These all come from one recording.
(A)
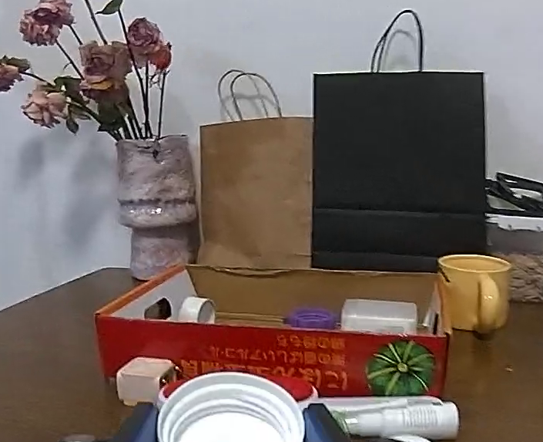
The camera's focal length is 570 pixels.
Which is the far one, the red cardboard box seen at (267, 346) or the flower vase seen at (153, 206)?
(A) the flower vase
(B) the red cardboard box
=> A
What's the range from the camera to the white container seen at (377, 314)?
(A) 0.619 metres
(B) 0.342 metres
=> A
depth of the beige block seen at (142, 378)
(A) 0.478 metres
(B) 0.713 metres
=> A
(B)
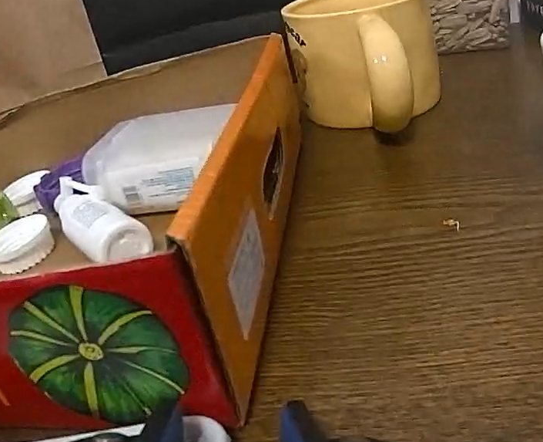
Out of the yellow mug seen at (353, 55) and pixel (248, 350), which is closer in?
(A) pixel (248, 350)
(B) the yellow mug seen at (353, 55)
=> A
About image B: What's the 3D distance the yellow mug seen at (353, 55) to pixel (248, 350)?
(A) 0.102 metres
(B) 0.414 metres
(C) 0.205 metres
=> C
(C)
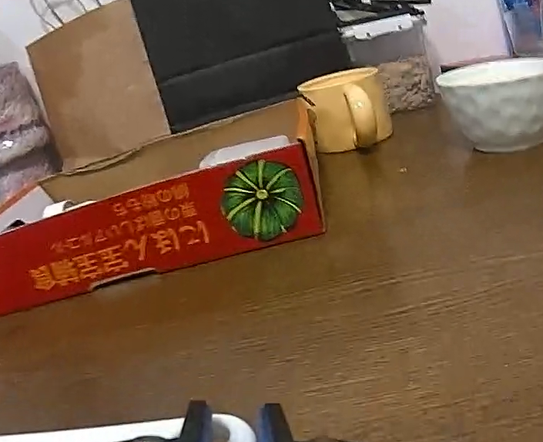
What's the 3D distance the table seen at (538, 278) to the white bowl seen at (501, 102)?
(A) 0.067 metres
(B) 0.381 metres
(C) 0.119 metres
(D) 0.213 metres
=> D
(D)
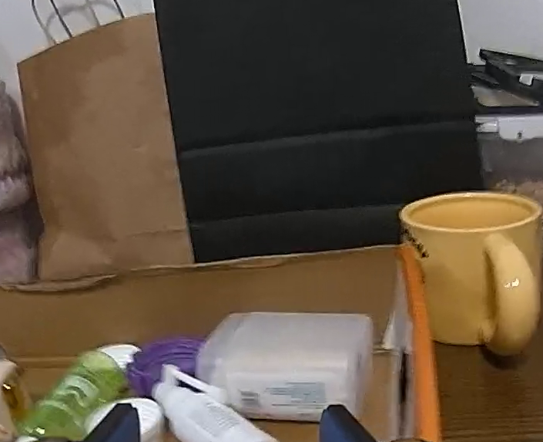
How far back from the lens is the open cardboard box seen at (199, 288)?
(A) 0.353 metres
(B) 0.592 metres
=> A
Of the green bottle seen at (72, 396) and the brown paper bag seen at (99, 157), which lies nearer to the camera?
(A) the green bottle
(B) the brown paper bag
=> A
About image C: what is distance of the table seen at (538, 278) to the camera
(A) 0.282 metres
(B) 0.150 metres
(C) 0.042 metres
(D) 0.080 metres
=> A
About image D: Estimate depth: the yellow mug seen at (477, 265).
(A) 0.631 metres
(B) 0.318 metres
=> B
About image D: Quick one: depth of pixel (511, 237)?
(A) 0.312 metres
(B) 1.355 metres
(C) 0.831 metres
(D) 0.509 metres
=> A
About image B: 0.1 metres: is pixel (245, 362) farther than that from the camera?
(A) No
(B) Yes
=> B
